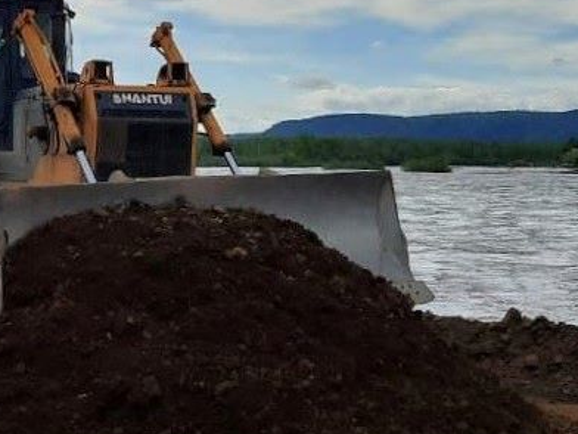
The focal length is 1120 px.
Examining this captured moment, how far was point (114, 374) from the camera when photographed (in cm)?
647

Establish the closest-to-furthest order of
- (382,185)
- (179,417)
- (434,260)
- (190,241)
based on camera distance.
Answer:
1. (179,417)
2. (190,241)
3. (382,185)
4. (434,260)

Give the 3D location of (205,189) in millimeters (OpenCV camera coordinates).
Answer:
(-638, -209, 8555)

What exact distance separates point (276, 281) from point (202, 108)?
3.15 m

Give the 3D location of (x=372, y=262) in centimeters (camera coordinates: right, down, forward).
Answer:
(69, 37, 932)

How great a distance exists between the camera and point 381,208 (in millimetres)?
9495

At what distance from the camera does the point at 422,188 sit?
63553mm

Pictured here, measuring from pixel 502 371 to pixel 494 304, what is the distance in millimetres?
5718

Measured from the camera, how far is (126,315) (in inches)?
274

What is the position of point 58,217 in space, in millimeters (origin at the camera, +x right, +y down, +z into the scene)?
(-1635, 5, 7912)

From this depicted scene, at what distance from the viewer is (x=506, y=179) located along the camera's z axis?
78.7m

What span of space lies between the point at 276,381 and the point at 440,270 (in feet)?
45.5

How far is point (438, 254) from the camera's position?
23324 mm

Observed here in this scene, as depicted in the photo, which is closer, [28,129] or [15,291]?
[15,291]

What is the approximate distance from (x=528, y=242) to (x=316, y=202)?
1846 centimetres

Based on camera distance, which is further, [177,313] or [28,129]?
[28,129]

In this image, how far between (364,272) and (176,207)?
1476 millimetres

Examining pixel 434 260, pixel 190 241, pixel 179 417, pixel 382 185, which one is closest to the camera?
pixel 179 417

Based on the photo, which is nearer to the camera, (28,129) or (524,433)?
(524,433)

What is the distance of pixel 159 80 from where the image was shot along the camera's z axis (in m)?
10.6

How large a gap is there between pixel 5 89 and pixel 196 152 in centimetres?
241

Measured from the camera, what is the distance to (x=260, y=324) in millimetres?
7023

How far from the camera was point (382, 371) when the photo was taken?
707 centimetres
